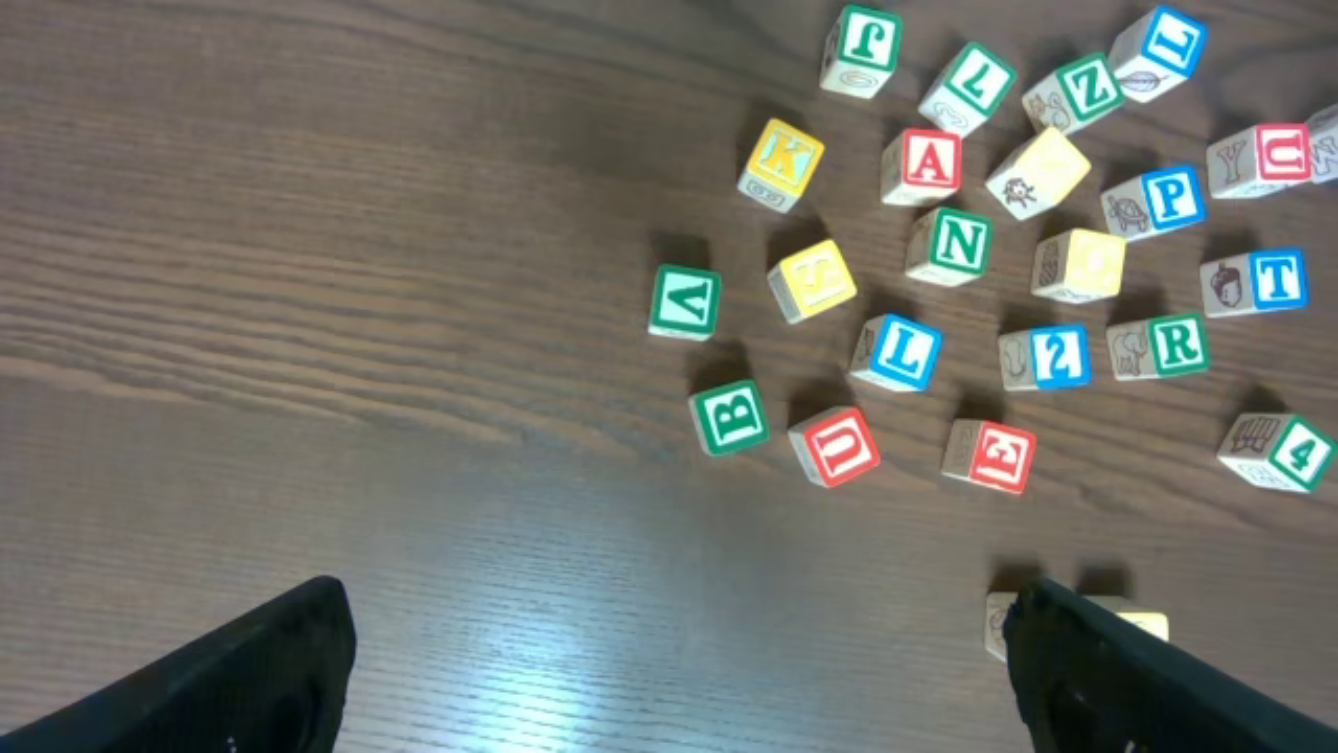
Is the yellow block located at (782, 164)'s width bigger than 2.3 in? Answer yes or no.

no

